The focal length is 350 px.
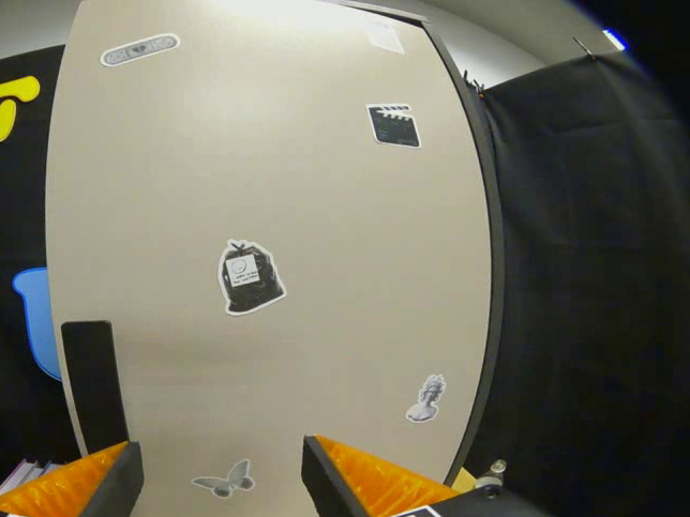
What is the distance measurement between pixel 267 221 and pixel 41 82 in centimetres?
93.2

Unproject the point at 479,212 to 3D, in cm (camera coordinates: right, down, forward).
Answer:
(12.7, -4.9, 30.6)

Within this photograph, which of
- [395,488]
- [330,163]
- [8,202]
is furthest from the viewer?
[8,202]

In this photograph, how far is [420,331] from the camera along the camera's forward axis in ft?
0.932

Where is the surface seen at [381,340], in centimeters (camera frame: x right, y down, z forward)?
(3.2, 7.2, 27.2)

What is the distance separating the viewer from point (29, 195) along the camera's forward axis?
0.539 metres

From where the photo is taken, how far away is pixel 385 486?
10.0 cm

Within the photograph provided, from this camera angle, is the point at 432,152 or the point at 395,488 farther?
the point at 432,152

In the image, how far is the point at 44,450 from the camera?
462 millimetres

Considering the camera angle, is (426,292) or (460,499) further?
(426,292)

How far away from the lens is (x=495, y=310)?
31.1 cm

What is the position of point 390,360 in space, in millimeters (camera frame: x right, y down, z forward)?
(41, 91, 275)

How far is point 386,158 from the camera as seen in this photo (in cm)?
27.8

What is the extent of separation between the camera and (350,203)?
265mm

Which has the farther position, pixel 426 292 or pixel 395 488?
pixel 426 292

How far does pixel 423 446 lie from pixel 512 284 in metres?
0.850

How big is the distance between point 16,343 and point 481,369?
33.22 inches

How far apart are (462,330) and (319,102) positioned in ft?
0.806

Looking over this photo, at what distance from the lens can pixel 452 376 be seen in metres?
0.297

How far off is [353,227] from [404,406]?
0.177 m

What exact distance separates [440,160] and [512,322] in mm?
878

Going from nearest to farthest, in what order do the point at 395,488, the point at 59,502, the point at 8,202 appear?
the point at 59,502
the point at 395,488
the point at 8,202

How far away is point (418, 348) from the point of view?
0.931ft
